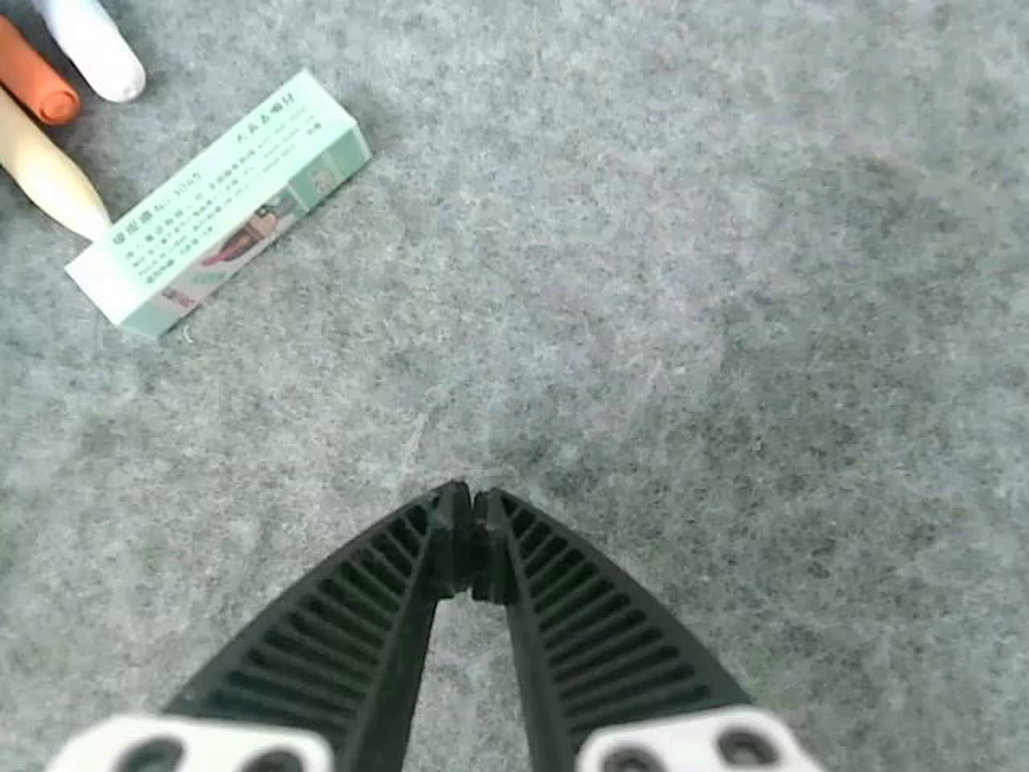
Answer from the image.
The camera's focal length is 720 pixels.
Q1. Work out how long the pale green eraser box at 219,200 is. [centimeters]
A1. 5.8 cm

